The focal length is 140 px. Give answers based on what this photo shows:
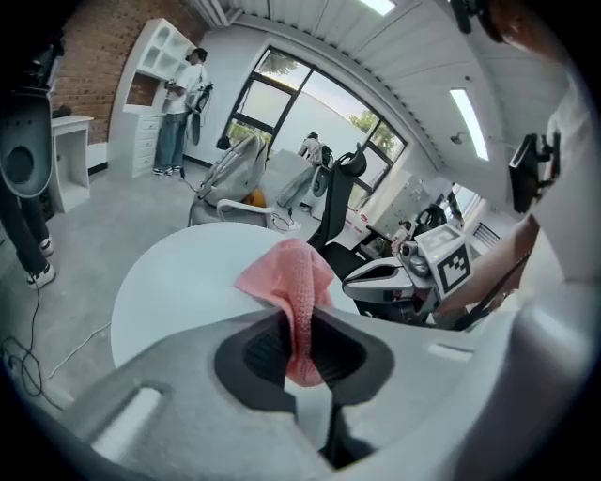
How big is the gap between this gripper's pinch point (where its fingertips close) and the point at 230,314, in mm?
163

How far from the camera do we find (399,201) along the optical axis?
9.214 feet

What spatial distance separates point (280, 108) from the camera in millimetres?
2126

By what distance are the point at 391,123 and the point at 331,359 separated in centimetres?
415.5

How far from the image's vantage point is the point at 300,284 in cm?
9.9

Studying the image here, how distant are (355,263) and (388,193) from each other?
9.483 ft

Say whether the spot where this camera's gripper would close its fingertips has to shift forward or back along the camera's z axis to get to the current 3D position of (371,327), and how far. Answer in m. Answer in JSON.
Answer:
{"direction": "back", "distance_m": 0.047}

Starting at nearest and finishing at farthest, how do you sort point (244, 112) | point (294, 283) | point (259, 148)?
point (294, 283)
point (259, 148)
point (244, 112)

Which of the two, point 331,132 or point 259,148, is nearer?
point 259,148

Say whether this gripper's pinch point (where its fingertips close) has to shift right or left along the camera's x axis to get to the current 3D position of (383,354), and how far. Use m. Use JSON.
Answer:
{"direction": "right", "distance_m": 0.027}

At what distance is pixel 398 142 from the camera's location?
2.720 metres

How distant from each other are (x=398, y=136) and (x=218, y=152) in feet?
13.392

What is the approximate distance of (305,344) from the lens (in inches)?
3.61

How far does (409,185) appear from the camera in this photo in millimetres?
2632

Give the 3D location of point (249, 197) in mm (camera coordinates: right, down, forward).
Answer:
(-290, -232, 775)

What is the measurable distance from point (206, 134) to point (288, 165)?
246.2 cm

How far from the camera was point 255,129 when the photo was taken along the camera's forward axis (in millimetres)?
2290

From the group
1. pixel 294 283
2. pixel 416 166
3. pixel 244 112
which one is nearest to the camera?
pixel 294 283

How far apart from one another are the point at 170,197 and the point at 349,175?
179.5cm

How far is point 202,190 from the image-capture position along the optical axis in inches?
26.45

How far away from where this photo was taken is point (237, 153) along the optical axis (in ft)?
2.080

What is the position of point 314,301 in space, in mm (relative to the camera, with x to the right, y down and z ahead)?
(11, 46, 99)

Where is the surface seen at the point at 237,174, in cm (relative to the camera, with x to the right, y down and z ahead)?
(-31.3, -32.0, 64.3)

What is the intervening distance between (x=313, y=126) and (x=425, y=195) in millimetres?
3139

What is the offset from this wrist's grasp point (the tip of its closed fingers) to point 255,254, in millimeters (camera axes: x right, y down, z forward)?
(-116, -13, 230)

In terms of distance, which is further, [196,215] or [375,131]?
[375,131]

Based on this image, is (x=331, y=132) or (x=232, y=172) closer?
(x=232, y=172)
